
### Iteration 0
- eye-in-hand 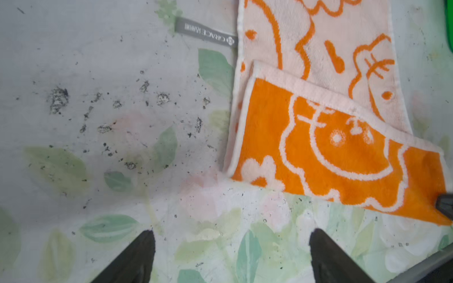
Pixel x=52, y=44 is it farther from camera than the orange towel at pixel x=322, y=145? nope
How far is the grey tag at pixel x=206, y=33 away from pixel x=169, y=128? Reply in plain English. About 88 mm apart.
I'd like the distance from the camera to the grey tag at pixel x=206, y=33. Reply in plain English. 173 mm, roughly.

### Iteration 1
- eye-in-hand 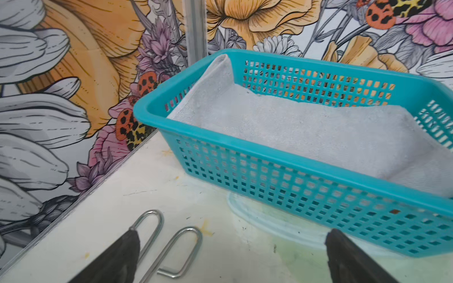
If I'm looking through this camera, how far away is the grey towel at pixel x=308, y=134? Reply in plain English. It's about 265 mm away.
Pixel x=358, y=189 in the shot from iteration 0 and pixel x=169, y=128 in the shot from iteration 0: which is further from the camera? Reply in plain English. It would be pixel x=358, y=189 in the shot from iteration 0.
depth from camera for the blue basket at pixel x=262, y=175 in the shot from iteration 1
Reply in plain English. That's 187 mm.
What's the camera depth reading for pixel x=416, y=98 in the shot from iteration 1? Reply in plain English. Somewhere near 275 mm.
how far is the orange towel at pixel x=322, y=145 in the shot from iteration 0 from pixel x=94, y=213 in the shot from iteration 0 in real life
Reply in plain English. roughly 216 mm
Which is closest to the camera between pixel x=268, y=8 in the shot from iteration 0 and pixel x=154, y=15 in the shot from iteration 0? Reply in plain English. It's pixel x=154, y=15 in the shot from iteration 0.
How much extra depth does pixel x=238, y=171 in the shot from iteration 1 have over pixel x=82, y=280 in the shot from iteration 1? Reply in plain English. Just about 131 mm.
